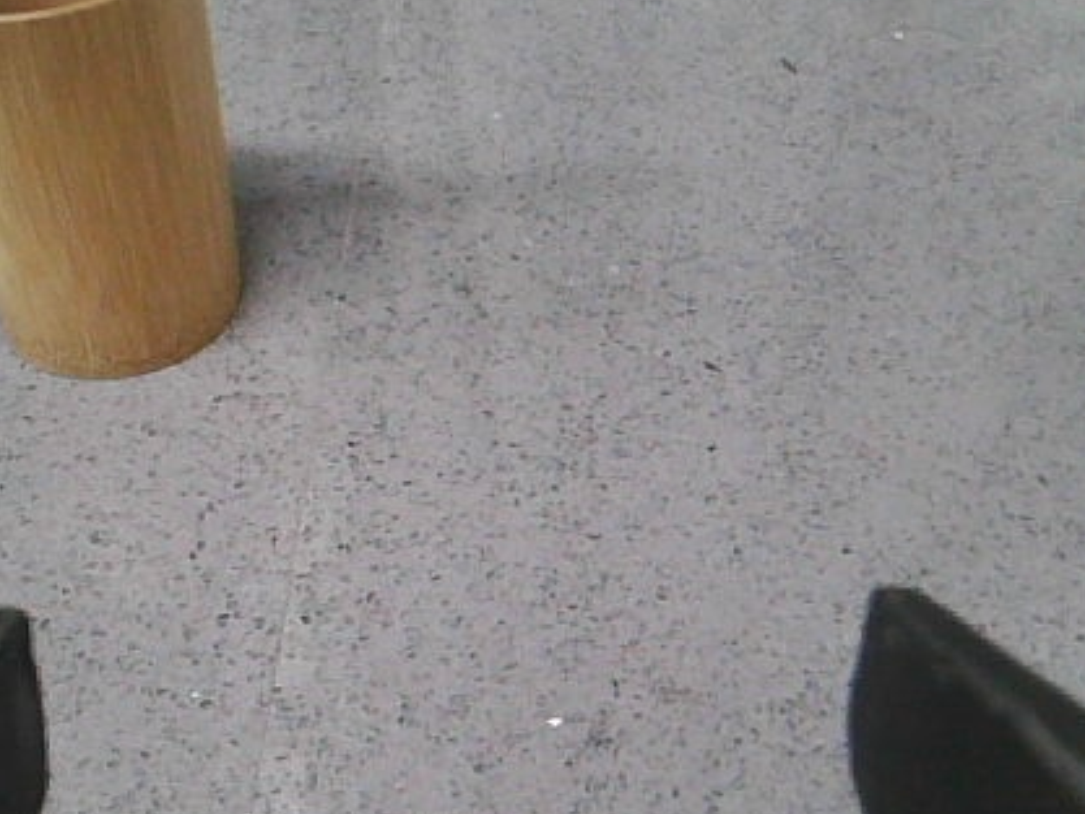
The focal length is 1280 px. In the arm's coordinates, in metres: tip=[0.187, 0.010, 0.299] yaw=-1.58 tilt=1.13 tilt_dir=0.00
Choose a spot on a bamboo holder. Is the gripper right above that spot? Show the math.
Bamboo holder: at (55, 81)
Going straight down, the gripper lands: below the image
Error right in the image ≈ -0.100 m
Error up in the image ≈ 0.206 m
Image right, in the arm's axes = (cos(yaw), sin(yaw)) = (cos(-1.58), sin(-1.58)) = (-0.009, -1.000)
Image up, in the arm's axes = (-sin(yaw), cos(yaw)) = (1.000, -0.009)
Move = error right · image right + error up · image up = -0.100 · (-0.009, -1.000) + 0.206 · (1.000, -0.009) = (0.207, 0.098) m
Target = tip + move = (0.187, 0.010) + (0.207, 0.098) = (0.394, 0.108) m
Distance to move = √(0.207² + 0.098²) = 0.229 m
Lined up (within 0.02 m)? 0.229 ≥ 0.02, so no
